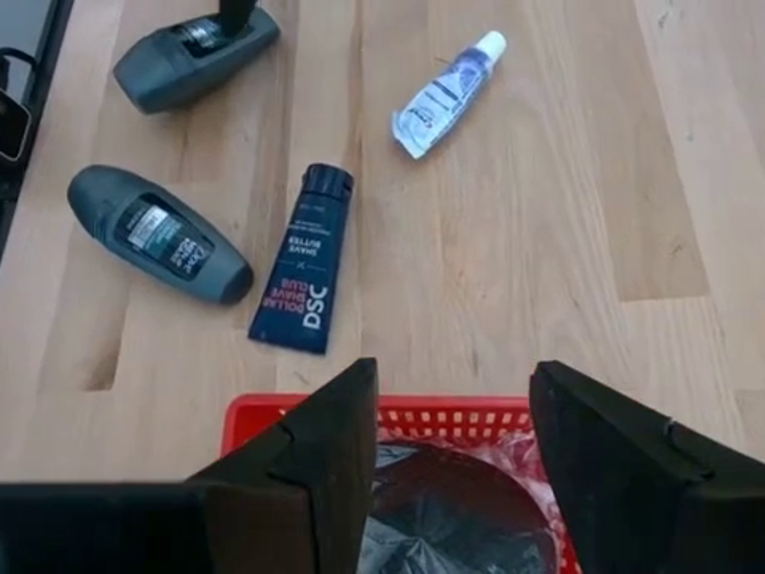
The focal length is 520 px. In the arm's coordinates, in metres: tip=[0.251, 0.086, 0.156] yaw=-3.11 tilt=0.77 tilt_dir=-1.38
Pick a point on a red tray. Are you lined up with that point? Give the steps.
Red tray: pixel (416, 428)
Where the gripper would land if it went straight down: (470, 446)
Gap right in the picture ≈ -0.022 m
Gap up in the picture ≈ 0.007 m
Picture right, in the arm's axes = (cos(yaw), sin(yaw)) = (cos(-3.11), sin(-3.11)) = (-1.000, -0.032)
Picture up, in the arm's axes = (-sin(yaw), cos(yaw)) = (0.032, -1.000)
Move = gap right × picture right + gap up × picture up = -0.022 × (-1.000, -0.032) + 0.007 × (0.032, -1.000) = (0.022, -0.006) m
Target = tip + move = (0.251, 0.086) + (0.022, -0.006) = (0.273, 0.080) m
Length of the move = √(0.022² + (-0.006)²) = 0.023 m
Lined up (within 0.02 m)? 0.023 ≥ 0.02, so no
